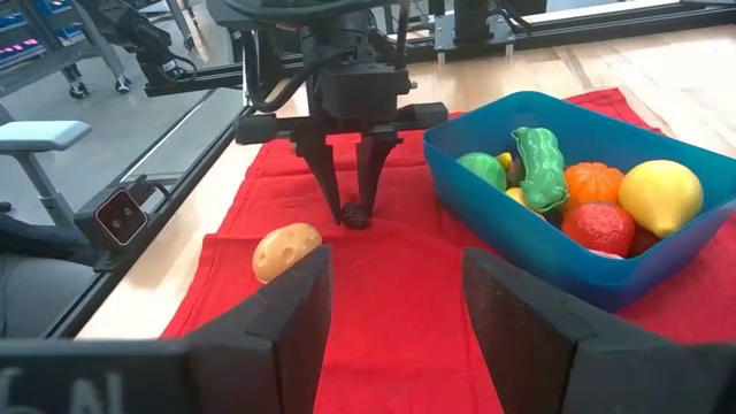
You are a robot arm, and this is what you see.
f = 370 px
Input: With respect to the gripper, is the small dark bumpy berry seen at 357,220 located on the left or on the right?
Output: Left
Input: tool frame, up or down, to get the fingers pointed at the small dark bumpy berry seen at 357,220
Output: Down
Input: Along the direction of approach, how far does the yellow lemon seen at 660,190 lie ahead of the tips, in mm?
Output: 120 mm
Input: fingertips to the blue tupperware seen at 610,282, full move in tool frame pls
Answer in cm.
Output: 12 cm right / 6 cm down / 8 cm forward
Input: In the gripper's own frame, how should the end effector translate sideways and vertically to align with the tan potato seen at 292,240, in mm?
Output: 68 mm left / 71 mm down
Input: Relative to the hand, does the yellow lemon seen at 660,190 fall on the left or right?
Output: Right
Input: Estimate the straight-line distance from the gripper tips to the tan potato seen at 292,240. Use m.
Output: 0.19 m
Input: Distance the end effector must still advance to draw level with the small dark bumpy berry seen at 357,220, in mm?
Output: 208 mm
